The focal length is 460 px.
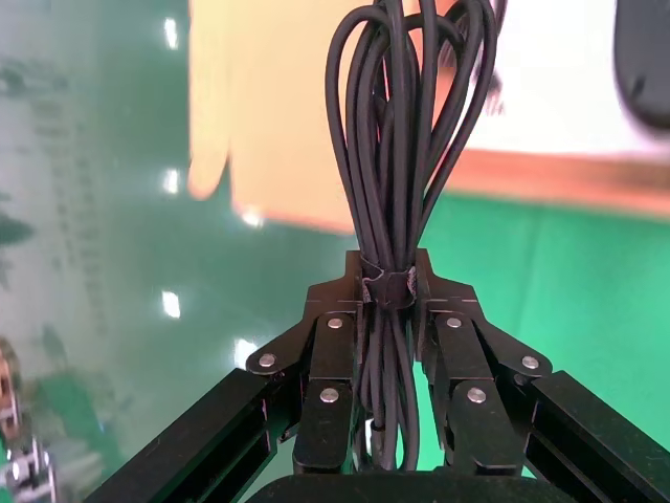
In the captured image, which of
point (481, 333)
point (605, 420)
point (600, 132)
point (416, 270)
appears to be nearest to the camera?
point (605, 420)

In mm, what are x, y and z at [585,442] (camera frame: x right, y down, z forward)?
(49, 38, 86)

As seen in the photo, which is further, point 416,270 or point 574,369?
point 574,369

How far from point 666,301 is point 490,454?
8.64 inches

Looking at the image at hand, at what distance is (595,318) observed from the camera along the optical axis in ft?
0.862

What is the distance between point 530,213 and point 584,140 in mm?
52

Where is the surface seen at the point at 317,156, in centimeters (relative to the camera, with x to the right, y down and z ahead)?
(-1.2, -7.0, 34.0)

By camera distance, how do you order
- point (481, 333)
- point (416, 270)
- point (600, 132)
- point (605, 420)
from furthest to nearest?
1. point (600, 132)
2. point (416, 270)
3. point (481, 333)
4. point (605, 420)

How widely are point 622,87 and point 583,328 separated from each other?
0.139 metres

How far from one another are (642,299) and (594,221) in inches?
1.99

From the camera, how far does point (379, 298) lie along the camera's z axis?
5.84 inches

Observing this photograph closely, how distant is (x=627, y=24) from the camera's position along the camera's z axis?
22.1 cm

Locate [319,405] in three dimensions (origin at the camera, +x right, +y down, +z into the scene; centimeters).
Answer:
(-0.3, 3.1, 9.2)

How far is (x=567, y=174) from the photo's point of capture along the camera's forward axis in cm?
25.5

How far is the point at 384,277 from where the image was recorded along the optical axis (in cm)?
14.6

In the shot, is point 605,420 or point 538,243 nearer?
point 605,420

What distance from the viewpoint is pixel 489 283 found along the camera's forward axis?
0.307 m

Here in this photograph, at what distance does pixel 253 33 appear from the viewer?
1.195 ft

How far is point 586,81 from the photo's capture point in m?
0.240

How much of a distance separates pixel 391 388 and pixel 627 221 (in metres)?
0.180

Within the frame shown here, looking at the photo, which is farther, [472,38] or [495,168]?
[495,168]

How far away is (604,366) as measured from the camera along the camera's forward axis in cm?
26.4

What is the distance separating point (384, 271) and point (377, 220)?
0.056 feet
